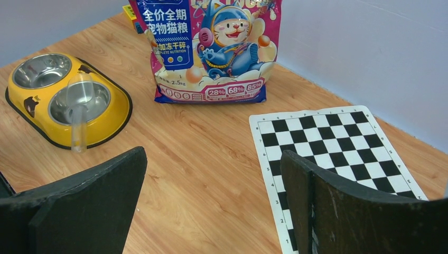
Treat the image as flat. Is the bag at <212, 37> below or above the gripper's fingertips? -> Above.
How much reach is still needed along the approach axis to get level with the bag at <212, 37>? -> Approximately 349 mm.
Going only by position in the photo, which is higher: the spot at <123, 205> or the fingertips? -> The fingertips.
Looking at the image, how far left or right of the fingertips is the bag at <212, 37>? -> 15 mm left.
